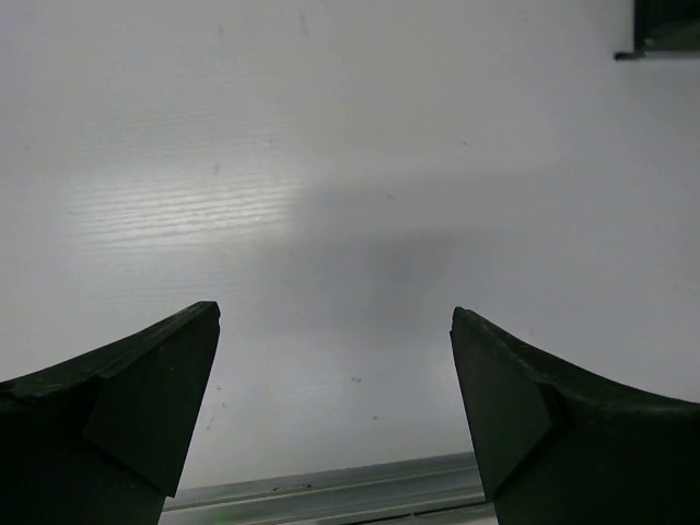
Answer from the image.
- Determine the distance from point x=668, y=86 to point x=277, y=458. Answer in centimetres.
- 47.8 cm
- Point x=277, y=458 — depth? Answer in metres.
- 0.381 m
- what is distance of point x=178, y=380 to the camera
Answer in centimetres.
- 11.7 cm
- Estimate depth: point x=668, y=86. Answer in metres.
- 0.375 m
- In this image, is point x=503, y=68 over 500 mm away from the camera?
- No
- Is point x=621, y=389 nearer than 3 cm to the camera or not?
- No
